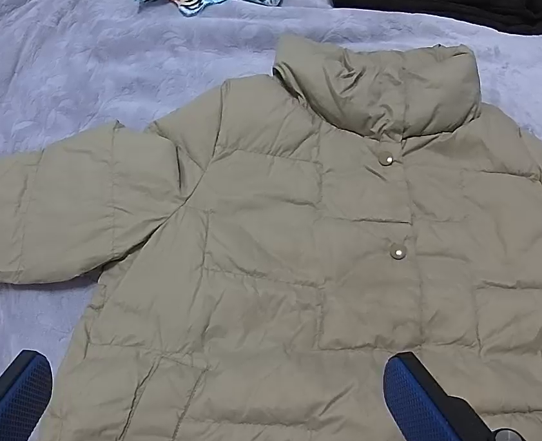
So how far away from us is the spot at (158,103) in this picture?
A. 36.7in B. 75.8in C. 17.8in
C
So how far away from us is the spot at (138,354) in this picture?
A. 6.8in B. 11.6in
B
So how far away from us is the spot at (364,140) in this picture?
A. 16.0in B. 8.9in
A
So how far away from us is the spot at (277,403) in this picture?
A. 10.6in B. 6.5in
A
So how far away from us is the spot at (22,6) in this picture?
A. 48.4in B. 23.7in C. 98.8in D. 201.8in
B
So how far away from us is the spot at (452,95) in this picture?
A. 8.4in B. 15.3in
B
